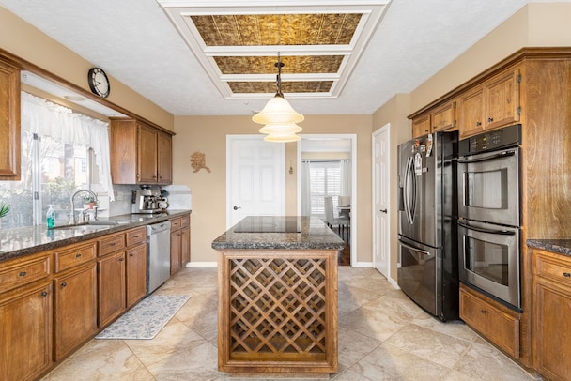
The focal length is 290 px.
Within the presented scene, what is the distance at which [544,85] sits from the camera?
1.96 metres

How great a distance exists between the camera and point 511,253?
2.02 m

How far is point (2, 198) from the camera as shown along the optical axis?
2355 millimetres

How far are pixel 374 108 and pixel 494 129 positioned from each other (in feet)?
7.46

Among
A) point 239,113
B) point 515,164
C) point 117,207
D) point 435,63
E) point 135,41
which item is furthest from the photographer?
point 239,113

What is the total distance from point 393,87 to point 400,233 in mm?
1715

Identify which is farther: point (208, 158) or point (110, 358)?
point (208, 158)

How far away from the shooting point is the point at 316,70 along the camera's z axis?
10.1 feet

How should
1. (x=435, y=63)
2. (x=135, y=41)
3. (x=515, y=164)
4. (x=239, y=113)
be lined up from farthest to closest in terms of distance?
(x=239, y=113) > (x=435, y=63) > (x=135, y=41) > (x=515, y=164)

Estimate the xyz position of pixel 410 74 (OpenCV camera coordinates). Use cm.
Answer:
(132, -122, 310)

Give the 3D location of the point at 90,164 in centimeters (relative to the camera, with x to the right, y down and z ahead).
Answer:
(-230, -30, 339)

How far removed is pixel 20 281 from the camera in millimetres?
1659

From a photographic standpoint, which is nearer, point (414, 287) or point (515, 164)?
point (515, 164)

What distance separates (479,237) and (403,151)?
4.27 feet

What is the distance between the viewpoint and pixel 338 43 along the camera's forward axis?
8.18 ft

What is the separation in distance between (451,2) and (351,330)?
258 centimetres

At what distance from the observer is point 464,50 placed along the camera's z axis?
2.59 m

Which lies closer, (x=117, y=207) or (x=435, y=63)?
(x=435, y=63)

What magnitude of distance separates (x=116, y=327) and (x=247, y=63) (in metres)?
2.75

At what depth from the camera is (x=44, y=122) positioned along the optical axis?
8.49ft

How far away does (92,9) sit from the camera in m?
1.95

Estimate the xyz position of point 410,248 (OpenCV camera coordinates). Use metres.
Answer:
(1.33, 0.62, 3.12)

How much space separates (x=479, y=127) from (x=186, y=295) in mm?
3395
